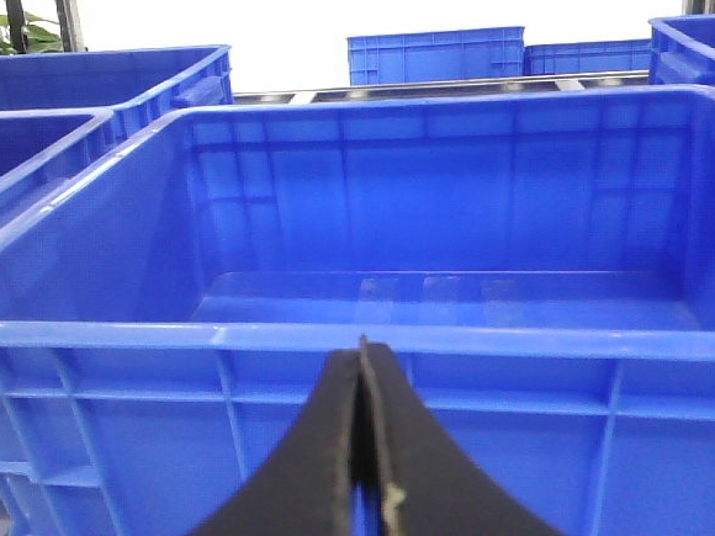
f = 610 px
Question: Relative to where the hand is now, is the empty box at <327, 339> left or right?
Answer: Left.

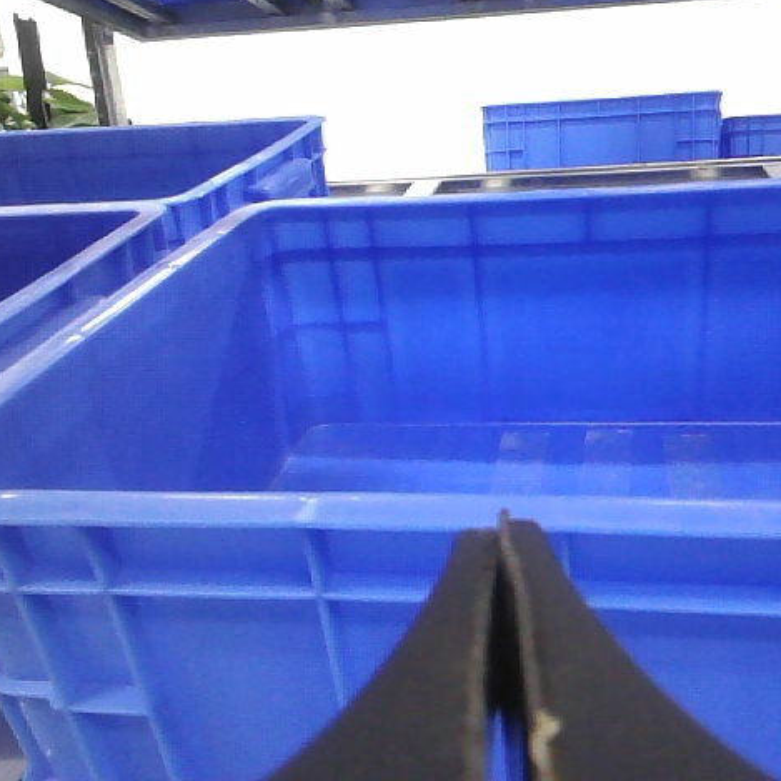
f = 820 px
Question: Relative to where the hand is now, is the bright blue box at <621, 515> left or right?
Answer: Right.

